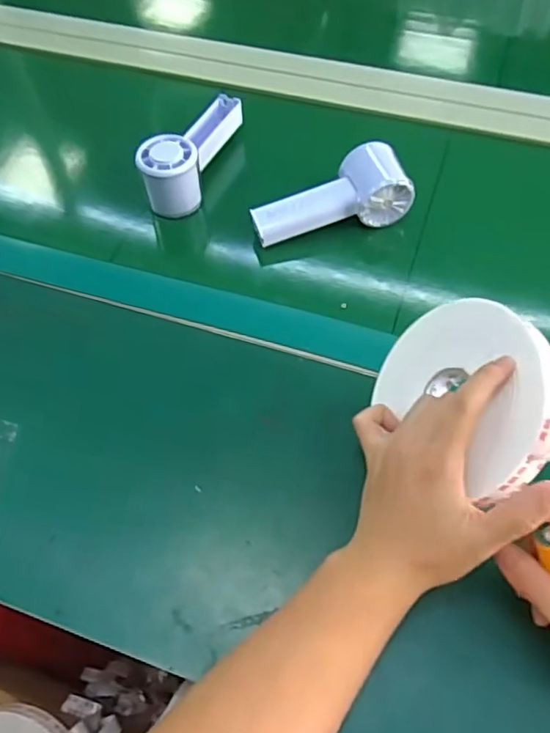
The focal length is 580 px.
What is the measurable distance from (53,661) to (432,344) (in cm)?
84.7

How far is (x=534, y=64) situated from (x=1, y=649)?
1258mm

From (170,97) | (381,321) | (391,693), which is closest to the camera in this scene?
(391,693)

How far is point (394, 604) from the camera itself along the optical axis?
0.32 m

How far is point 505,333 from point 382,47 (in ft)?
2.88

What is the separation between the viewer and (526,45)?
3.118 ft

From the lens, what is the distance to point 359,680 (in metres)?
0.32

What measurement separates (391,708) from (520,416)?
7.43 inches

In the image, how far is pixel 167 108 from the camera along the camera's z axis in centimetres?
140.8

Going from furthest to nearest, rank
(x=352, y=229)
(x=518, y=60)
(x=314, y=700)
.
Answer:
(x=518, y=60) → (x=352, y=229) → (x=314, y=700)

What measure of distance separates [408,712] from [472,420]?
0.18 m

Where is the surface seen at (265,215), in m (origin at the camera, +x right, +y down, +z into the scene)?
(-0.009, -0.142, 0.541)

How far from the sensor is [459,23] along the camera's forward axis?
3.169 ft

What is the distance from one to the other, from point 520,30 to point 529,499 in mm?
920

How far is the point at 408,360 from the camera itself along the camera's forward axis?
41.5 centimetres

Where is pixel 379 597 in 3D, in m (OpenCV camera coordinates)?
(0.057, 0.126, 0.315)

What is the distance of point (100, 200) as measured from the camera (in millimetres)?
1600

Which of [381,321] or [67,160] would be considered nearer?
[381,321]

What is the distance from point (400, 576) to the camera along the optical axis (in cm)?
31.8

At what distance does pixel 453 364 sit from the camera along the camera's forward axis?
0.38 m

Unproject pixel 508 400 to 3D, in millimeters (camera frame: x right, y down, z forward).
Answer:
(138, 20, 341)

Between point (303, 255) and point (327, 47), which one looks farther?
point (327, 47)

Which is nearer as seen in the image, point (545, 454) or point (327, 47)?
point (545, 454)
